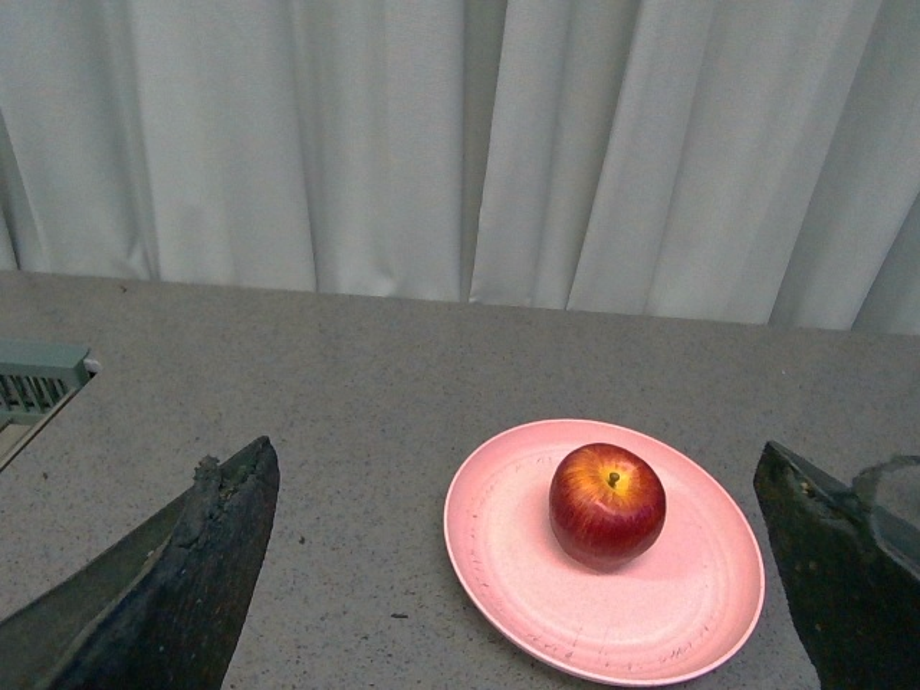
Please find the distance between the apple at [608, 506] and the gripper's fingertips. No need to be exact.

30 cm

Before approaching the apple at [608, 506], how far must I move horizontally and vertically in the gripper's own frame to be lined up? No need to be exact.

9 cm to the right and 21 cm down

